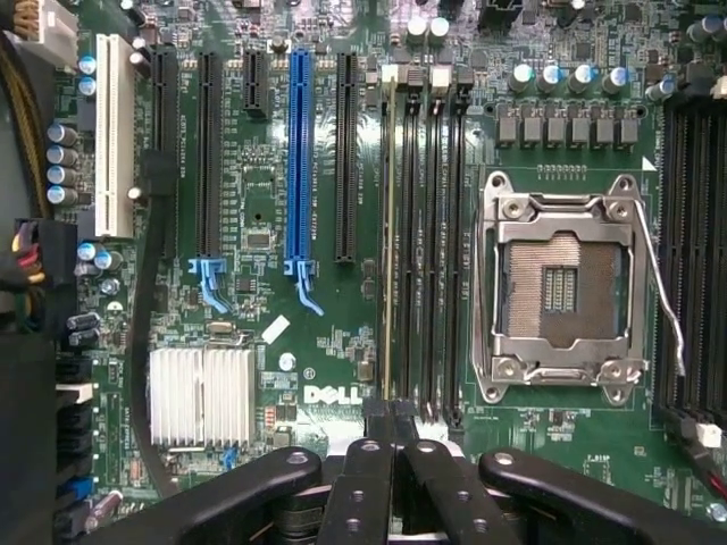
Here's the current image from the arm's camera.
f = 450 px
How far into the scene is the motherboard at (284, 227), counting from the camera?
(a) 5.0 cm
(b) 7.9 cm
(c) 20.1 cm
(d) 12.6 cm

(c) 20.1 cm

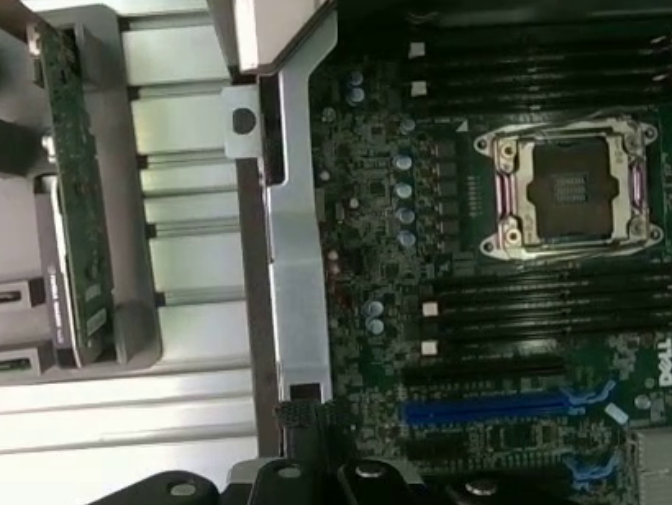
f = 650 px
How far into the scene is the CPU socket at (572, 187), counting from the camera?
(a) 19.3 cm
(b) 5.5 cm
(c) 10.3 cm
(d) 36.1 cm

(d) 36.1 cm

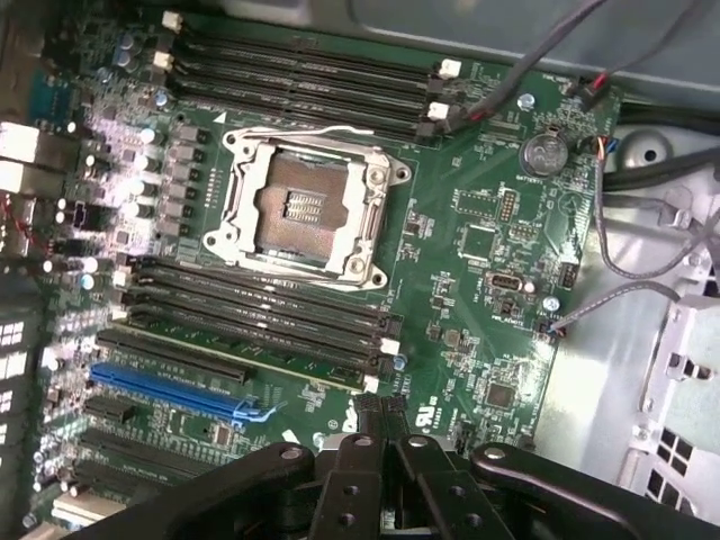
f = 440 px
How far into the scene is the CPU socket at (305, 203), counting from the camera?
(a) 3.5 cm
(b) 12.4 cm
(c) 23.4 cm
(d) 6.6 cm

(c) 23.4 cm

